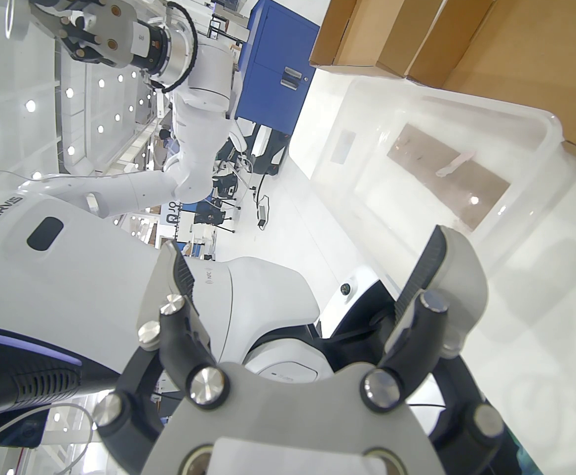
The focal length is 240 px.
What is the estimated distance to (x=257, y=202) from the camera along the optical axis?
2.880m

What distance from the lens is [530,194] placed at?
0.221m

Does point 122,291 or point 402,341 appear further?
point 122,291

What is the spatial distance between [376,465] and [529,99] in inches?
13.94

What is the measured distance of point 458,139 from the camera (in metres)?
0.292

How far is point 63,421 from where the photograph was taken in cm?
289.3

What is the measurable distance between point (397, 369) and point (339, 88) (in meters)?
0.652

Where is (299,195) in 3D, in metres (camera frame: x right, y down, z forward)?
(0.136, -0.384, 2.133)

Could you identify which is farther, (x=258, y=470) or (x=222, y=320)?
(x=222, y=320)

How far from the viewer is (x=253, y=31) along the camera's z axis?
1.209 m

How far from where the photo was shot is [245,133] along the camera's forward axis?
231.4 centimetres

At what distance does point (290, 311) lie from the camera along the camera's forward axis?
1.478ft

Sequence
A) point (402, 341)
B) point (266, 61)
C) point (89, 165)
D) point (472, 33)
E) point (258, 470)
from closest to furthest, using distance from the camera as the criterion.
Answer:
point (258, 470) < point (402, 341) < point (472, 33) < point (266, 61) < point (89, 165)

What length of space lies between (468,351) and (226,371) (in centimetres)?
30.8

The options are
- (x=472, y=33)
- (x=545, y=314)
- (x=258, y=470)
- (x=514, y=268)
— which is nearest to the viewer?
(x=258, y=470)

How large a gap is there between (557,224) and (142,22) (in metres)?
0.506

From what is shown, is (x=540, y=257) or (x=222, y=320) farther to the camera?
(x=222, y=320)

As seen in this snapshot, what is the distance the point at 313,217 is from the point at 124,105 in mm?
6277

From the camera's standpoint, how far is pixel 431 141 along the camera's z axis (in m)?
0.326

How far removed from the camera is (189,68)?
31.8cm

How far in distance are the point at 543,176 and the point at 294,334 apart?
0.424 m

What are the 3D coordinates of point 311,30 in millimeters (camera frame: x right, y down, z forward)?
(137, -1137, 1200)

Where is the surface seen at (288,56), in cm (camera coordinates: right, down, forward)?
(1.2, -100.0, 122.9)
